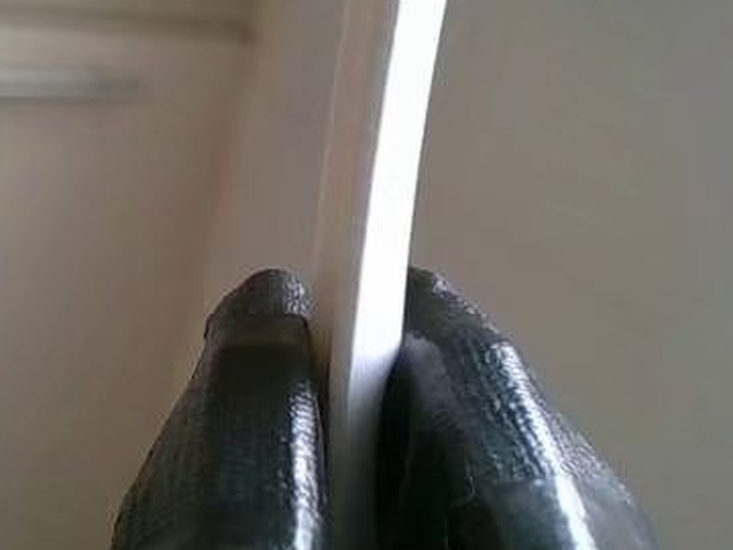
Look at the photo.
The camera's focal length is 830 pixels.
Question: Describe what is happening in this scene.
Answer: Two dark gripper fingers reach up from the bottom of the view, one on each side of a thin, pale upright edge. Plain beige and grey-brown surfaces fill the rest of the view, with a pale horizontal strip at the upper left.

Question: Order the surface at <139, 284> and the surface at <404, 290> by distance to the camera: which is closest?
Answer: For the surface at <139, 284> versus the surface at <404, 290>, closer to the camera is the surface at <404, 290>.

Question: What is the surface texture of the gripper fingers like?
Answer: They look shiny, with a fine ribbed or woven texture.

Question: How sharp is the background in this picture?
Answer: The background is blurry and lacks fine detail.

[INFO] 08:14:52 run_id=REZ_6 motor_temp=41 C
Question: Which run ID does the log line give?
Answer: REZ_6

Question: please estimate depth for the point at <389, 149>
Use metres.
Answer: The point at <389, 149> sits 0.072 m from the camera.

Question: Find the depth of the surface at <349, 367>. Use metres.
Answer: Looking through the camera, the surface at <349, 367> is about 0.071 m away.

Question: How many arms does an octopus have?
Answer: Eight arms

